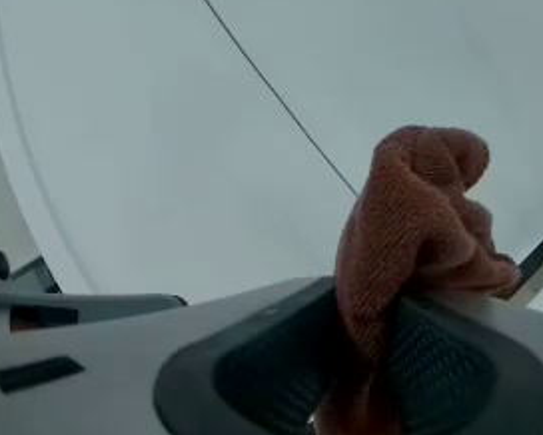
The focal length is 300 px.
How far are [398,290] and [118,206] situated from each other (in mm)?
947

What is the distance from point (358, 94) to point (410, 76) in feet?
0.636

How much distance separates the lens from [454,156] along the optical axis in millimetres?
85

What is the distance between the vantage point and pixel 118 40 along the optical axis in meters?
0.829

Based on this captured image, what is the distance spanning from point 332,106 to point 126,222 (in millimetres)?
689

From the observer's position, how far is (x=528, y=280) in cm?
92.1

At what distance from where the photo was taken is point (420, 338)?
79mm

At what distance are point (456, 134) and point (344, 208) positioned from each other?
0.811 m

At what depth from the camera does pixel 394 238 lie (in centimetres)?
8.3

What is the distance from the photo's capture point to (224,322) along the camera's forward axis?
0.082 m

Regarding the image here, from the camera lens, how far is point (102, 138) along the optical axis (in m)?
0.874

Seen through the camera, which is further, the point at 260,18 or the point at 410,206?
the point at 260,18

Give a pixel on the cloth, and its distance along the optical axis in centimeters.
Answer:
[412,222], 8.0 centimeters

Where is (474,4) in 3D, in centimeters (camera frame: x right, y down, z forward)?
(62.3, -66.8, 65.1)

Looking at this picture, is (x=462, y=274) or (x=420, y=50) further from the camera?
(x=420, y=50)

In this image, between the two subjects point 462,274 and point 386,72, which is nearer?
point 462,274

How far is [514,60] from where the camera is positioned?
2.110ft

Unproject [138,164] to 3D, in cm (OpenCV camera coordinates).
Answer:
(-38.5, -13.6, 88.2)
